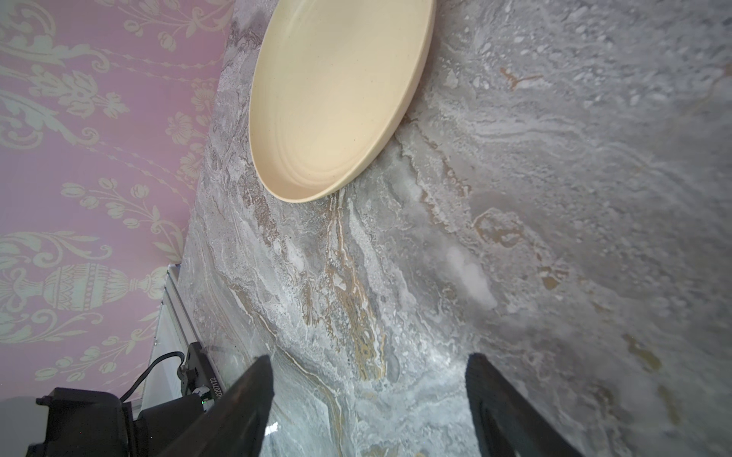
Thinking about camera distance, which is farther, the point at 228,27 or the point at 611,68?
the point at 228,27

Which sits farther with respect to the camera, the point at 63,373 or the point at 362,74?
the point at 63,373

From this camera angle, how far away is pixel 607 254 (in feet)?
0.32

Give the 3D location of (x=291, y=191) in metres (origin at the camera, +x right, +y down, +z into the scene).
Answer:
(-0.062, -0.023, 0.206)

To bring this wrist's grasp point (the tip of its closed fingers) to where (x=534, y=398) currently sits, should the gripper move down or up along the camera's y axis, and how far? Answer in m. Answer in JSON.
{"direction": "down", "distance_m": 0.019}

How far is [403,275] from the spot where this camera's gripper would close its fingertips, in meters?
0.07

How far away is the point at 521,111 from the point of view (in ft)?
0.40

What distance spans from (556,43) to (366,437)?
0.737 feet

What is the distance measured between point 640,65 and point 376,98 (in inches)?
5.23

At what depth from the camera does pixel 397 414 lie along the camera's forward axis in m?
0.15

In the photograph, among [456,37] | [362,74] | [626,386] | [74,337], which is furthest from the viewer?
[74,337]

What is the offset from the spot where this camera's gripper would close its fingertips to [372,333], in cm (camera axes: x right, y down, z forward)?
(0.4, 1.7, 7.2)

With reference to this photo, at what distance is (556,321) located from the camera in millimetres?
106

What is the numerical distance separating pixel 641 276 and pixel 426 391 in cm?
10.6

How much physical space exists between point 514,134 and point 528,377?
10.3 centimetres

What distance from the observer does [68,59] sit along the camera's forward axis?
35.0cm

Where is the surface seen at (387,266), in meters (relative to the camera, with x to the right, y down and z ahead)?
(0.013, 0.026, 0.164)

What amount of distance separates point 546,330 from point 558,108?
0.09 m

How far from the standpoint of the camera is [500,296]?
0.397 feet

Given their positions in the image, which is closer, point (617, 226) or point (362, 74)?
point (617, 226)

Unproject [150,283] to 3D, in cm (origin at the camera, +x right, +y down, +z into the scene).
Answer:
(-41.6, 11.0, 49.0)

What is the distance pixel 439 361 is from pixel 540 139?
114 mm

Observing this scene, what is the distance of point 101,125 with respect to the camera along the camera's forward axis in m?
0.39

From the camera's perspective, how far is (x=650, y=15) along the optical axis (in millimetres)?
97

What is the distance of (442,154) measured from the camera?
14.7 centimetres

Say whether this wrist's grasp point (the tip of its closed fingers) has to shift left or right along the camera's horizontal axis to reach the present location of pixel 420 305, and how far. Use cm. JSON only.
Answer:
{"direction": "right", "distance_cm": 3.1}

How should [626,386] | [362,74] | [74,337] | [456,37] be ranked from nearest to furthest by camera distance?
[626,386] → [456,37] → [362,74] → [74,337]
